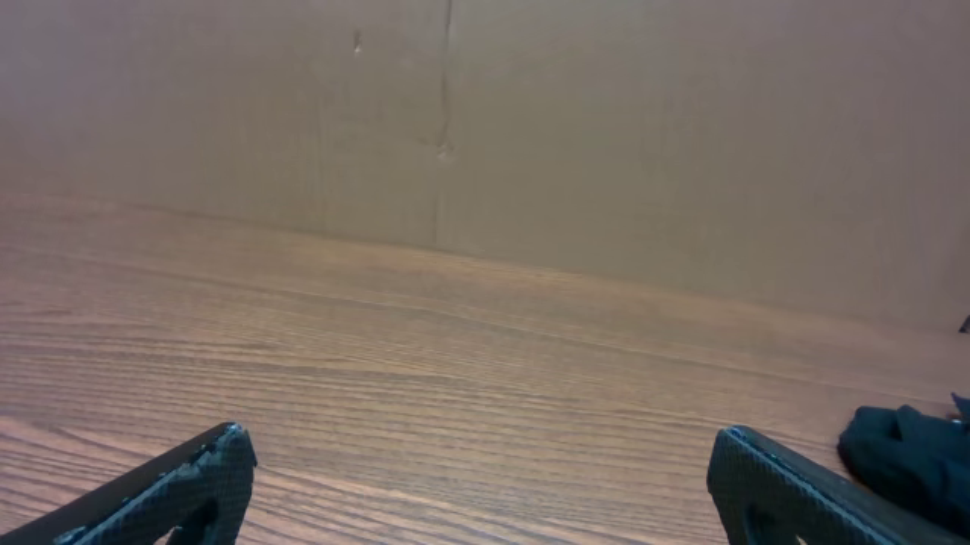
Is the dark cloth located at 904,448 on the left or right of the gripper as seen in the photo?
Right
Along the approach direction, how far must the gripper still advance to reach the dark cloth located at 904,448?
20.8 cm
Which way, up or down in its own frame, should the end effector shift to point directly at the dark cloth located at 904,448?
Down
